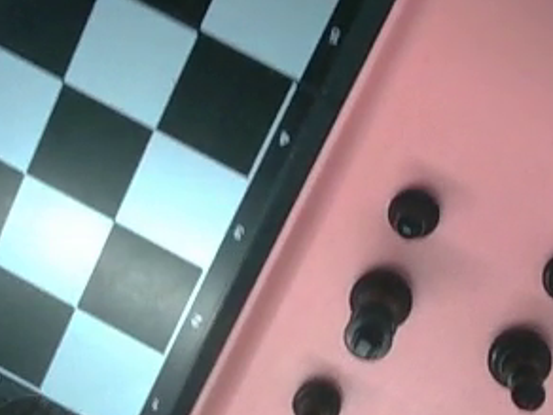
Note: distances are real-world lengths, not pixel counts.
Q: Compute the norm of the vector from point <108, 347> to point <209, 80>.
A: 3.6 inches
Q: Camera-to-point <209, 80> range?
A: 8.7 inches
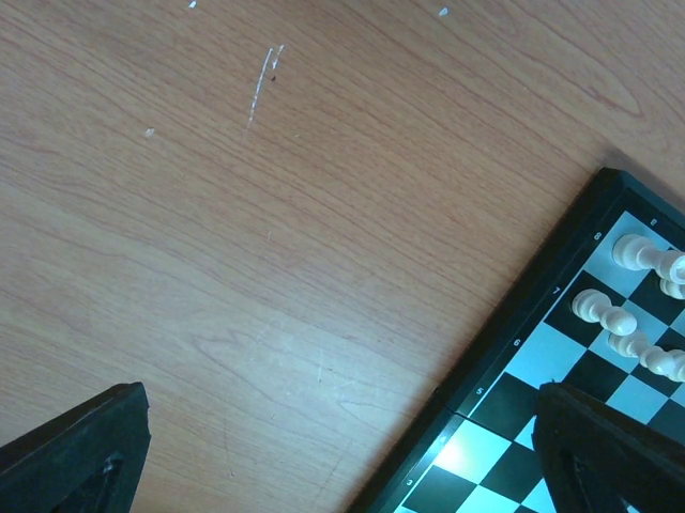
Q: Compute the norm of the vector from point <600, 470> to point <637, 353>.
A: 6.4 inches
Q: Camera-to-point <275, 162> range?
A: 7.4 inches
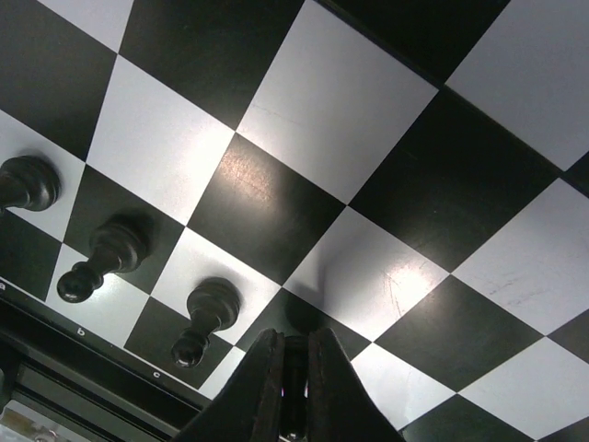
Q: Compute the norm of the vector from point <428, 265> to point <506, 404>.
A: 2.2 inches
Q: Camera-to-point <575, 295> range?
A: 3.4 inches
